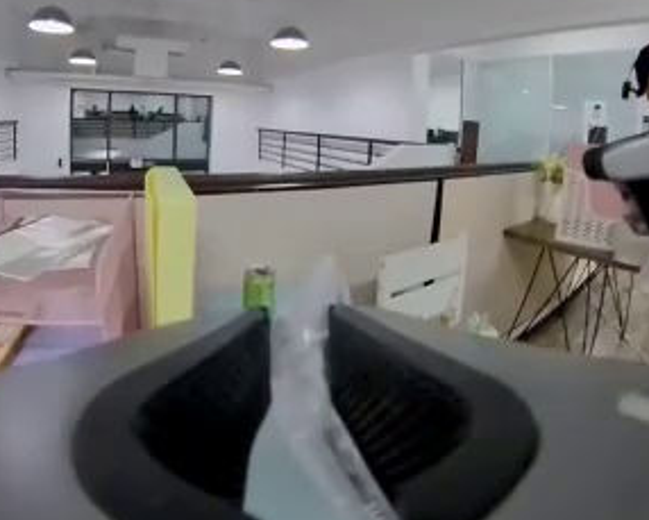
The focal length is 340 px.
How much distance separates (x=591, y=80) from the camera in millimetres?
3706

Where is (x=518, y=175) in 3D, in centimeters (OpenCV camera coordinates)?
(93.8, -34.8, 152.2)

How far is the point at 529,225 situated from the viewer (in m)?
1.620

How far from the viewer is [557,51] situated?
384.8 cm

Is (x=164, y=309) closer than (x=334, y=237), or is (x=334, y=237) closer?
(x=164, y=309)

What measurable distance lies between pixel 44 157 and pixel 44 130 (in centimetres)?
54.0

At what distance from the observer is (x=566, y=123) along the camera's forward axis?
13.633ft

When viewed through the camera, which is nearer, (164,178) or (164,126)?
(164,178)

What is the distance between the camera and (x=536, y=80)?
427.2cm

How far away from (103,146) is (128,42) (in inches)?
85.41

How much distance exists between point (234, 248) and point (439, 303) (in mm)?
643

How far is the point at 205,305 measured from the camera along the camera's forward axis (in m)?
0.771

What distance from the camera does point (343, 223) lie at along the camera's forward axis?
3.262 ft

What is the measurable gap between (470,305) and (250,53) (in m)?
6.866

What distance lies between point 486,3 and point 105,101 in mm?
6676

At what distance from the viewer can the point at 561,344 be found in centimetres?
197.3

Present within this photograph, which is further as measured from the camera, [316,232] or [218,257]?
[316,232]

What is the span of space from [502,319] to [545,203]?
2.075 feet

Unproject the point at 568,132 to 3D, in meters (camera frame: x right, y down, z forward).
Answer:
(3.540, -1.538, 4.174)

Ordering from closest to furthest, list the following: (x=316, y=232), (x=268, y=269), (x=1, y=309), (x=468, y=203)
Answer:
(x=1, y=309) → (x=268, y=269) → (x=316, y=232) → (x=468, y=203)

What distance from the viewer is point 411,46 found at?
12.005 feet

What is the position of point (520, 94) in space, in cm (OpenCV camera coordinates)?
(312.9, -232.1, 452.4)

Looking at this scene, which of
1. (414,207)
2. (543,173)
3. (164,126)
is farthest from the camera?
(164,126)
